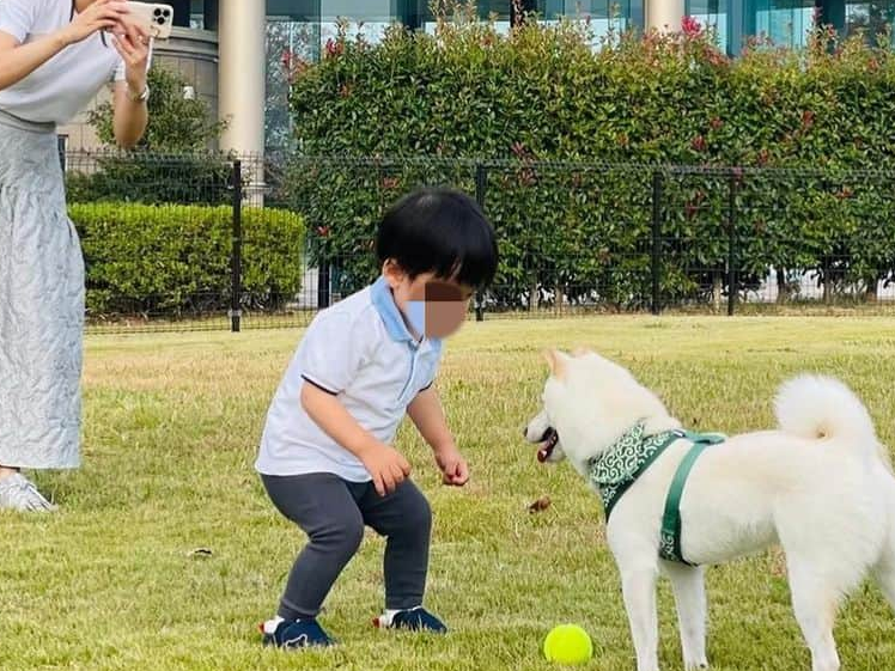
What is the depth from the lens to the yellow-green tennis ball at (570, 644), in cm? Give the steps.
Opposite edges: (542, 647), (593, 647)
True size parallel to the image plane ≈ 14.2 cm
Size in pixels = 593 - 542 = 51 px
Focal length ≈ 1590 px
Depth = focal length * true size / size in pixels = 1590 * 14.2 / 51 = 442.7 cm
